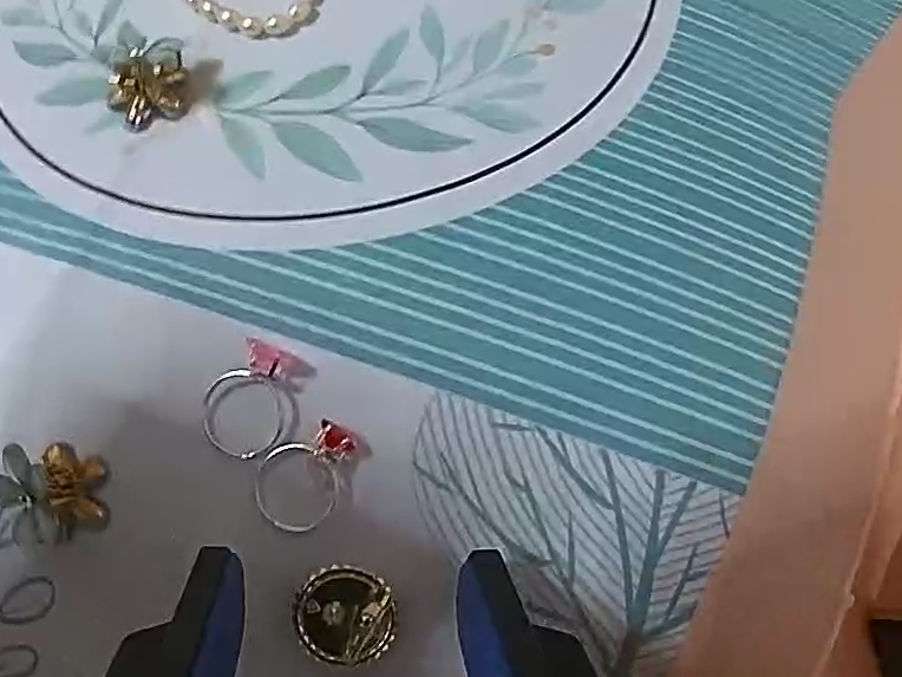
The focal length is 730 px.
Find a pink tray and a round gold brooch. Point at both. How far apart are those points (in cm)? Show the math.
Pink tray: at (860, 436), depth ≈ 9.3 cm
Round gold brooch: at (341, 616), depth ≈ 13.2 cm
Gap across the image ≈ 8.9 cm
Depth gap = 13.2 − 9.3 = 3.9 cm
Total distance = √(gap across the image² + depth gap²) = √(8.9² + 3.9²) = 9.7 cm
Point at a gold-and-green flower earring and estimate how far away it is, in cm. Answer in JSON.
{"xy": [54, 488], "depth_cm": 14.1}
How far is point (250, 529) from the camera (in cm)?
13.9
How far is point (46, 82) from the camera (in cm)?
16.6
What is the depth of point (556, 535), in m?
0.134
